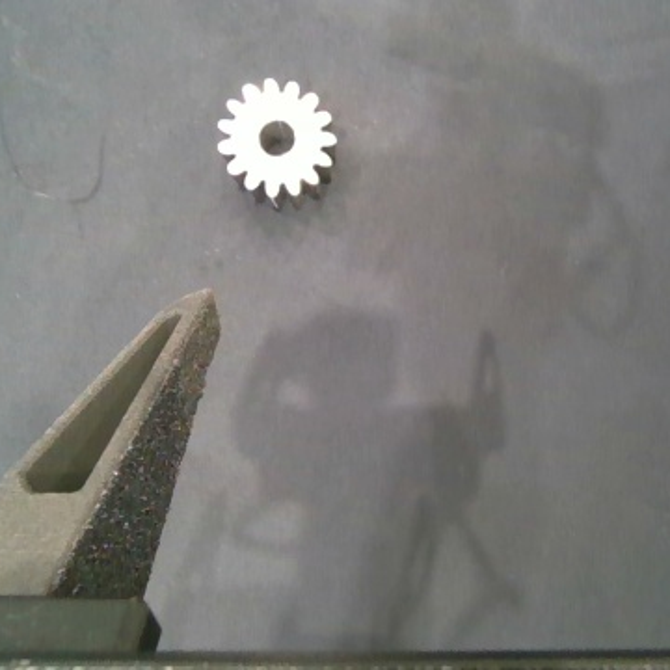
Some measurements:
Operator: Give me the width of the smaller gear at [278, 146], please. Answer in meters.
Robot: Approximately 0.048 m.
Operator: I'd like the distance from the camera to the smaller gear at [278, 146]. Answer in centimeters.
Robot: Approximately 27.9 cm.
